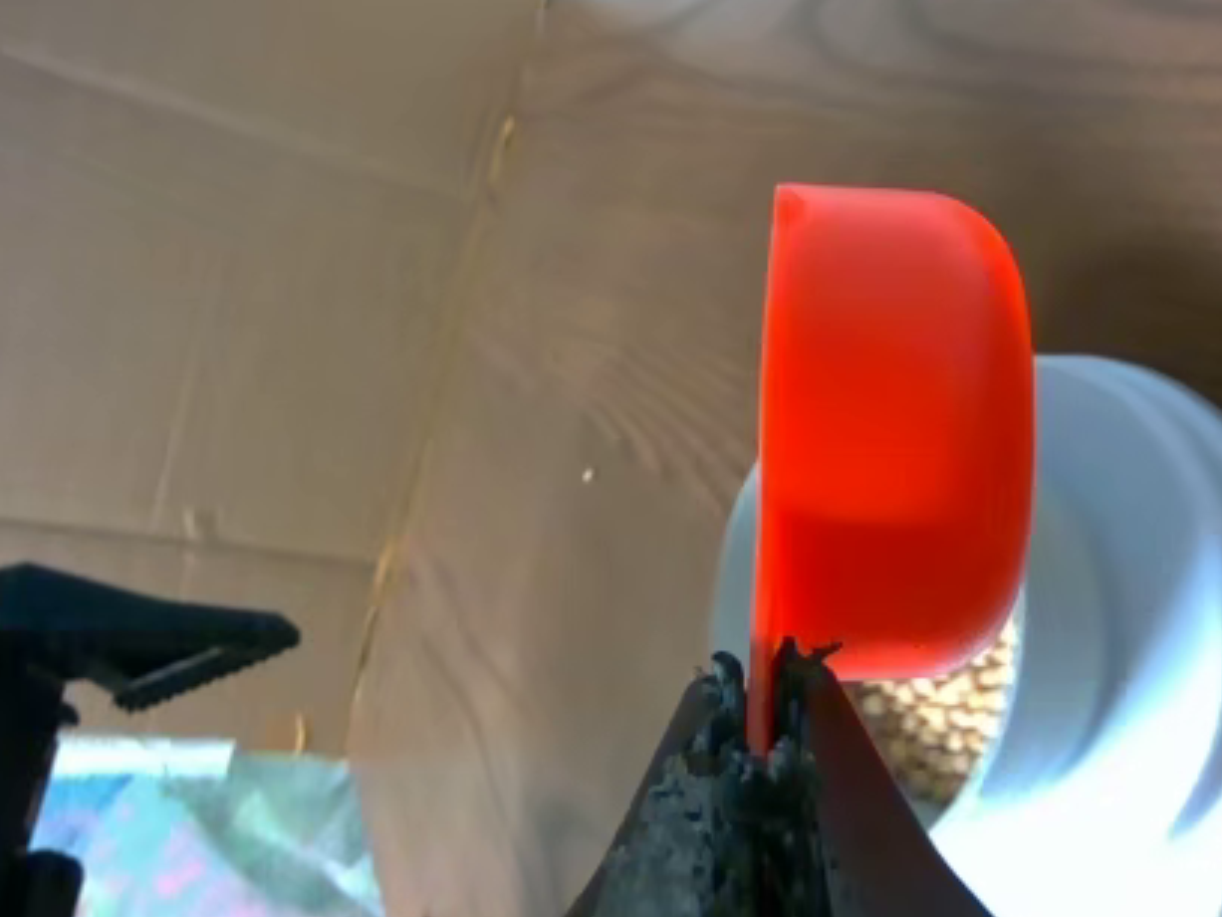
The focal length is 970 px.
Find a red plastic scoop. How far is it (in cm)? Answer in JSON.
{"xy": [900, 392], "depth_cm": 11.5}
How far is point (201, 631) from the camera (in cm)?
28.4
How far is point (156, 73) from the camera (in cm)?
80.5
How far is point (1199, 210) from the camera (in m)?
0.278
